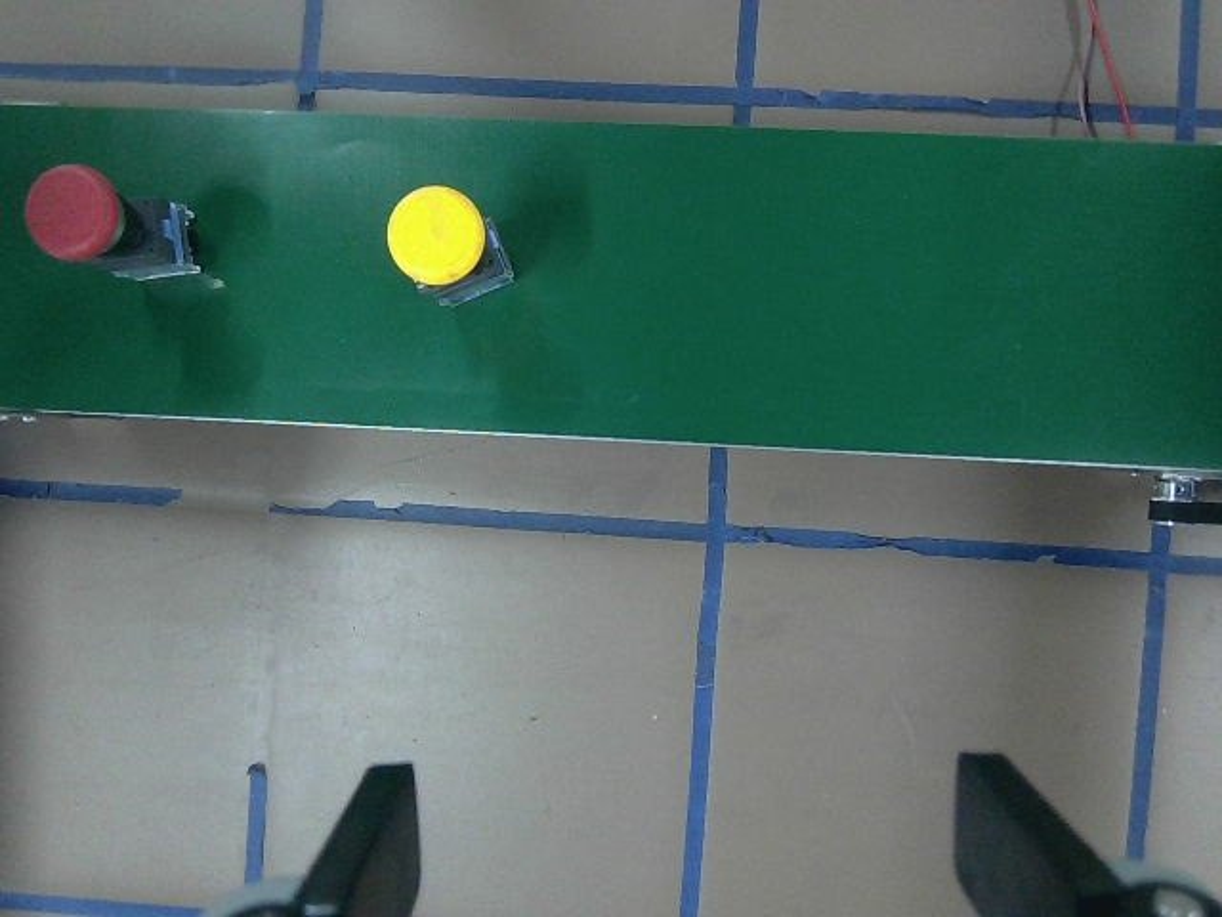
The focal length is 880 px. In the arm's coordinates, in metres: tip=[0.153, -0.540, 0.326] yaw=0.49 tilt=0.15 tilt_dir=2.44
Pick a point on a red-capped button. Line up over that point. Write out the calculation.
Red-capped button: pixel (73, 209)
Spot straight below the gripper: (673, 595)
Error right in the picture ≈ -0.242 m
Error up in the picture ≈ 0.173 m
Picture right, in the arm's axes = (cos(yaw), sin(yaw)) = (cos(0.49), sin(0.49)) = (0.882, 0.471)
Picture up, in the arm's axes = (-sin(yaw), cos(yaw)) = (-0.471, 0.882)
Move = error right × picture right + error up × picture up = -0.242 × (0.882, 0.471) + 0.173 × (-0.471, 0.882) = (-0.295, 0.039) m
Goal = tip + move = (0.153, -0.540) + (-0.295, 0.039) = (-0.142, -0.501) m
Length of the move = √((-0.295)² + 0.039²) = 0.298 m
Already lined up (within 0.02 m)? 0.298 ≥ 0.02, so no
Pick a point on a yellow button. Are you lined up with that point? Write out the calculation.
Yellow button: pixel (434, 230)
Spot straight below the gripper: (673, 595)
Error right in the picture ≈ -0.096 m
Error up in the picture ≈ 0.164 m
Picture right, in the arm's axes = (cos(yaw), sin(yaw)) = (cos(0.49), sin(0.49)) = (0.882, 0.471)
Picture up, in the arm's axes = (-sin(yaw), cos(yaw)) = (-0.471, 0.882)
Move = error right × picture right + error up × picture up = -0.096 × (0.882, 0.471) + 0.164 × (-0.471, 0.882) = (-0.162, 0.099) m
Goal = tip + move = (0.153, -0.540) + (-0.162, 0.099) = (-0.009, -0.441) m
Length of the move = √((-0.162)² + 0.099²) = 0.190 m
Lined up (within 0.02 m)? 0.190 ≥ 0.02, so no
